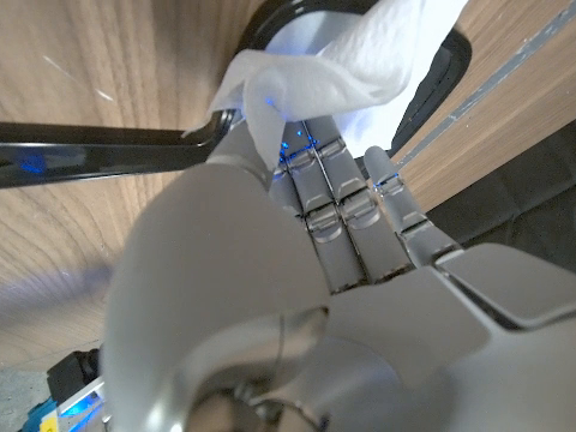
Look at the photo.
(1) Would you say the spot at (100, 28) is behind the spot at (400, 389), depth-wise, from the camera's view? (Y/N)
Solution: Y
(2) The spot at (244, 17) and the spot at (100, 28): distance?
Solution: 0.048m
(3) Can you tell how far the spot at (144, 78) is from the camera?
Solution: 0.115m
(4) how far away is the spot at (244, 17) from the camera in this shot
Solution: 0.106m
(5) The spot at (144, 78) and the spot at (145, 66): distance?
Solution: 0.005m
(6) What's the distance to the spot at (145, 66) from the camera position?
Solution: 0.111m
